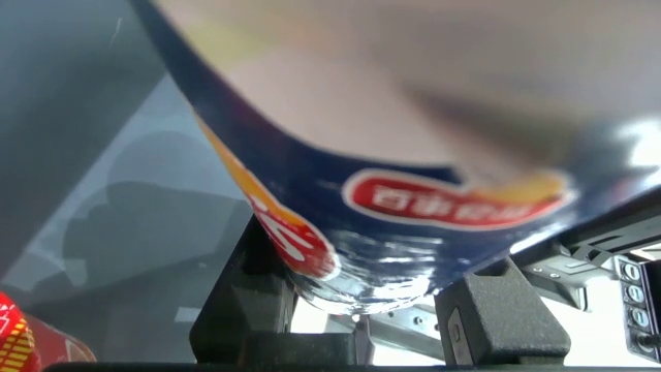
Q1. Which one is closer up, the point at (31, 293) or the point at (381, 324)?
A1. point at (31, 293)

Q2. How far is the point at (43, 228) from where the picture was taken in centimetres?
A2. 19

Q3. What's nearer the camera in this picture, the point at (183, 348) or the point at (181, 163)?
A3. point at (183, 348)

Q4. Say the depth of the point at (167, 227). (Unit: centimetres)
A4. 21

